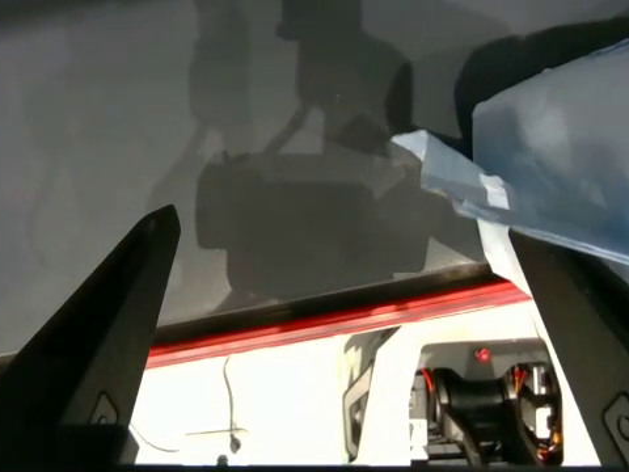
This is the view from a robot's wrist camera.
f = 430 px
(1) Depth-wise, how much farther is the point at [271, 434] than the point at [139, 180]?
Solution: 95.1 centimetres.
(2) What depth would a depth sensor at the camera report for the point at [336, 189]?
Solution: 18.1 centimetres.
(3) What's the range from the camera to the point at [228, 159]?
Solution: 18.1 centimetres.
